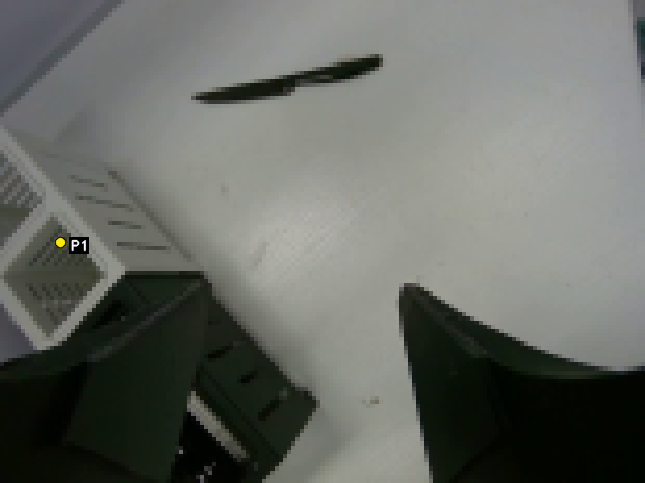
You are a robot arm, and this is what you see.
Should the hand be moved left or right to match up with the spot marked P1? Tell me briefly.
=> Easy: left.
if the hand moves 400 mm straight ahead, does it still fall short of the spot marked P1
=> Nope.
